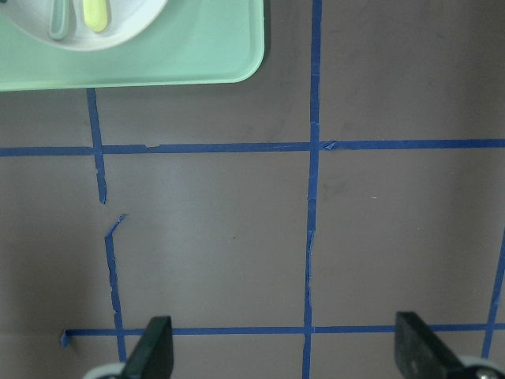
Judging by the wrist camera, the tool tip reaches alignment with the plate at (130, 16) by moving up.
The plate at (130, 16) lies to the gripper's left.
The approach-axis offset between the TCP and the plate at (130, 16) is 23.4 centimeters.
